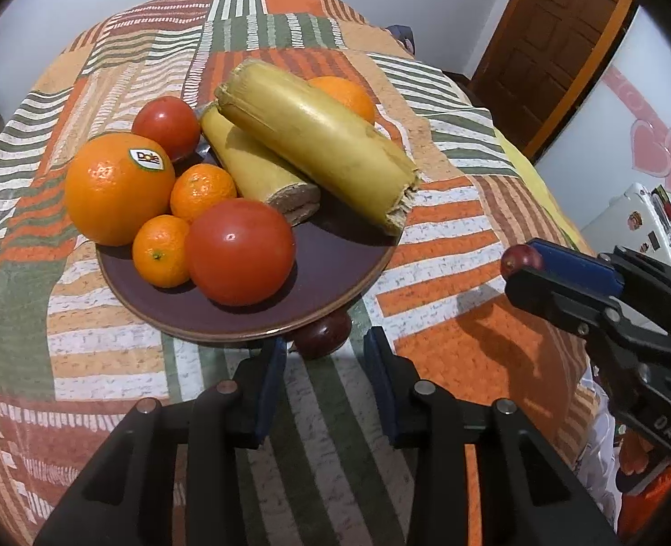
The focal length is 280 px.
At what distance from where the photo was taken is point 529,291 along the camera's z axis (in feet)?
0.301

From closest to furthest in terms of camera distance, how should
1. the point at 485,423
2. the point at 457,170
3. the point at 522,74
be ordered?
the point at 485,423 → the point at 457,170 → the point at 522,74

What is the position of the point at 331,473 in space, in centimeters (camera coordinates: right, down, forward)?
(-0.1, 7.7, 8.7)

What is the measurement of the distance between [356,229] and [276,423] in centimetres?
10.4

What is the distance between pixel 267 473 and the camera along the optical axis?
0.086 metres

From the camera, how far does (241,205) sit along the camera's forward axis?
0.101 meters

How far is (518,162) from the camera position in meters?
0.281

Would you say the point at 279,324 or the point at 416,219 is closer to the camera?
the point at 279,324

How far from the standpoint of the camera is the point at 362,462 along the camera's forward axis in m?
0.090

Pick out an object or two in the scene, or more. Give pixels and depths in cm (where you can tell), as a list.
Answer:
- dark red plum (322, 337): 11.5 cm
- wooden door (548, 55)
- dark purple plate (340, 262): 13.5 cm

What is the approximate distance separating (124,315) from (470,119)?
1.161 ft

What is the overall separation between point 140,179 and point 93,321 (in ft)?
0.258

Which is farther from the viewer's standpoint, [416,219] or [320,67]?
[320,67]

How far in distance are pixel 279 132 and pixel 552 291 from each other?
13.1cm

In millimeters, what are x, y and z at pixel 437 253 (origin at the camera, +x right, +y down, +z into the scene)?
(62, -11, 161)

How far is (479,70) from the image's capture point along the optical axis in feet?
4.716

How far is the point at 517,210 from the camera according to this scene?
0.197 metres

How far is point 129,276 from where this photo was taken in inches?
4.51
